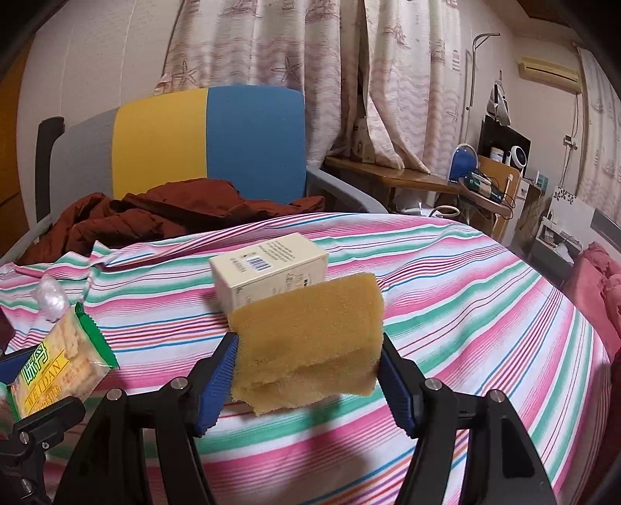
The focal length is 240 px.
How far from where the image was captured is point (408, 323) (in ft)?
0.70

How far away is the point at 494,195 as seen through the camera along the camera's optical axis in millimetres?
1106

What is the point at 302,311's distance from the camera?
109 millimetres

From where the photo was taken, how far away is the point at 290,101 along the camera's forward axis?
75.7 cm

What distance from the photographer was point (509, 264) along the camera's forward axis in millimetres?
348

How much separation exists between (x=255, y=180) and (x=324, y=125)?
17.02 inches

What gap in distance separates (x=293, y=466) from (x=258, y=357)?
76 mm

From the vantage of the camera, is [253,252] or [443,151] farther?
[443,151]

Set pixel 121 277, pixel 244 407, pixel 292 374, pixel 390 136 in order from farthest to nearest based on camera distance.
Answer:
pixel 390 136
pixel 121 277
pixel 244 407
pixel 292 374

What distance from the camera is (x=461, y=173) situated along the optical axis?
135.8cm

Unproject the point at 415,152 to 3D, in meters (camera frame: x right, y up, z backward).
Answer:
(0.611, 0.661, -1.100)

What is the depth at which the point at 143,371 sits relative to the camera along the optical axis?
0.470ft

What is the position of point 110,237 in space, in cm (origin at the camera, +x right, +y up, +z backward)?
(-38.4, 6.7, -35.2)

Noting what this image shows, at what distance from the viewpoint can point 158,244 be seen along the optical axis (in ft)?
0.95

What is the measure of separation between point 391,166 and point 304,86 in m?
0.54

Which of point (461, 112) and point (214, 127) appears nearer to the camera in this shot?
point (214, 127)
